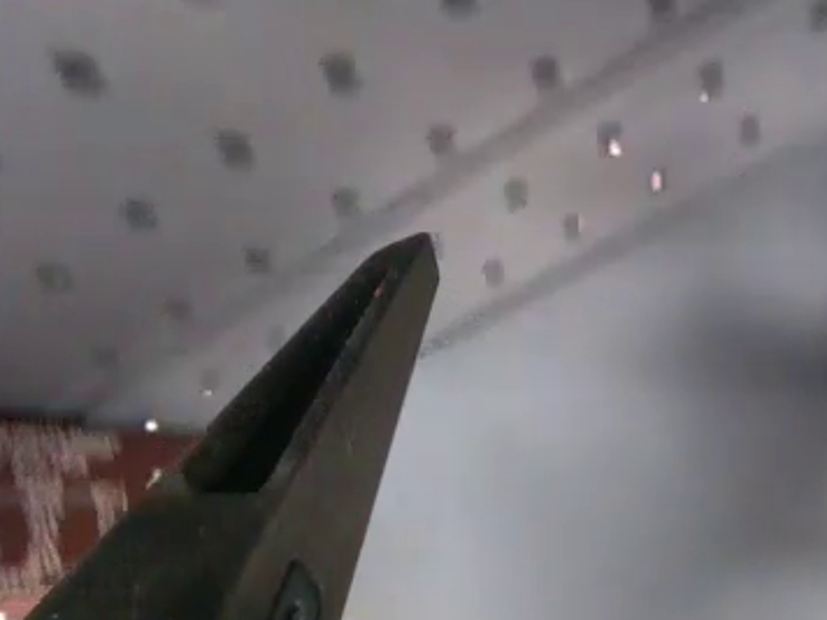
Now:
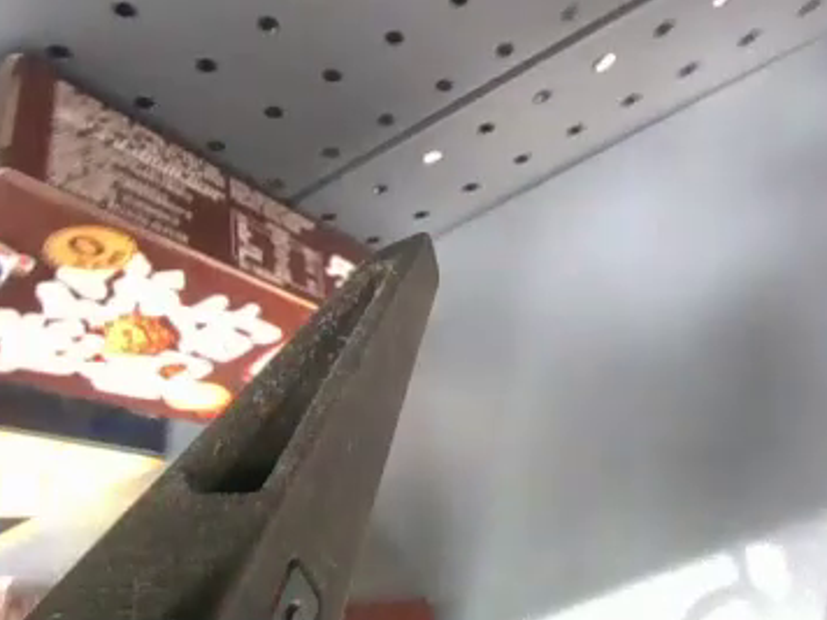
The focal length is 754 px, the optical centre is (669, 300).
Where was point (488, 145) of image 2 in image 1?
hidden
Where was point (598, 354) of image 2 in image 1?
out of view
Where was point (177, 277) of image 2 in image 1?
out of view
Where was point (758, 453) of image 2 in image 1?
out of view
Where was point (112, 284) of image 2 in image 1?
out of view
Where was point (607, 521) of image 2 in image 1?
out of view
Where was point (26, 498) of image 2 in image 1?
out of view
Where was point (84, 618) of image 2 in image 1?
on the gripper
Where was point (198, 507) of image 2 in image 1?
on the gripper
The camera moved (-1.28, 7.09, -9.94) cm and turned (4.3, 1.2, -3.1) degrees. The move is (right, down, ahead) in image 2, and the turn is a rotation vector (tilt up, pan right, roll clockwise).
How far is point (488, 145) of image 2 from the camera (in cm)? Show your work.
Match in image 1: hidden, so can't triangulate
Estimated depth ≈ 28.4 cm
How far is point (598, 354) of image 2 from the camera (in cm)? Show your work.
Match in image 1: out of view, so can't triangulate
Estimated depth ≈ 27.3 cm
